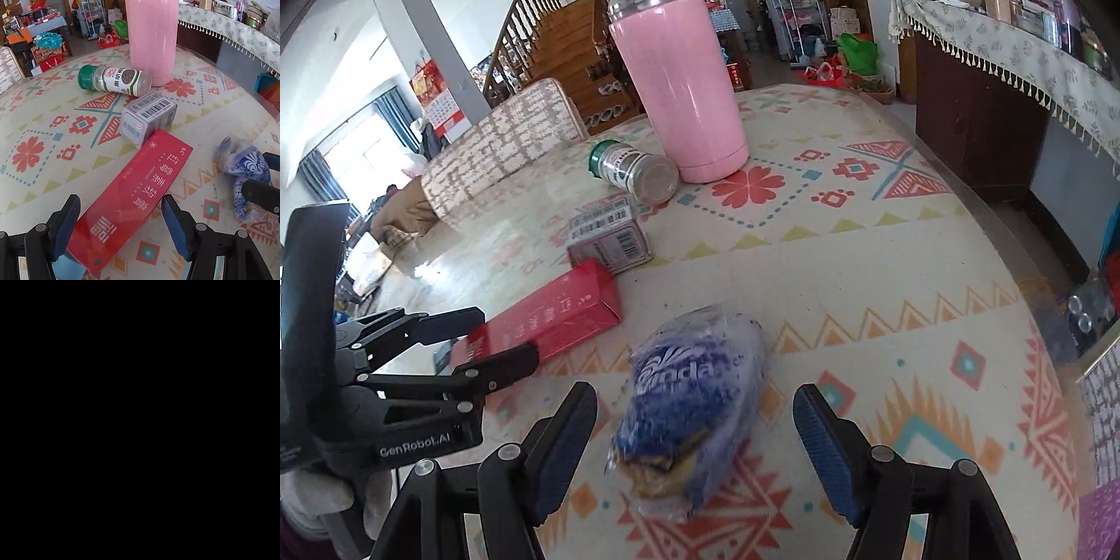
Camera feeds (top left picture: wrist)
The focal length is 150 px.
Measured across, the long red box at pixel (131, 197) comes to 4 cm.
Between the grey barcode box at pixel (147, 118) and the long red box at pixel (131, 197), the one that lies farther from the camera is the grey barcode box.
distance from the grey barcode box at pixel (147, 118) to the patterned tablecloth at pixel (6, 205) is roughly 19 cm
